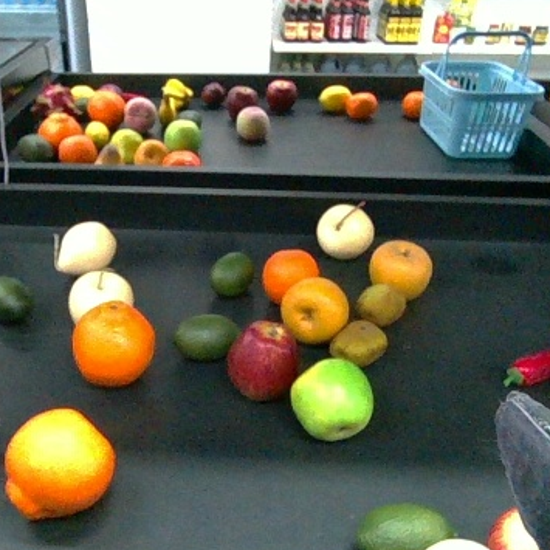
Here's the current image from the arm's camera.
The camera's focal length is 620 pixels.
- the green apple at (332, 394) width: 0.080 m.
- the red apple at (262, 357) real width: 0.079 m.
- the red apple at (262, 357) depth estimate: 0.676 m.
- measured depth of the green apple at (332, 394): 0.623 m.
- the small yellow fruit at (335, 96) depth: 1.738 m.
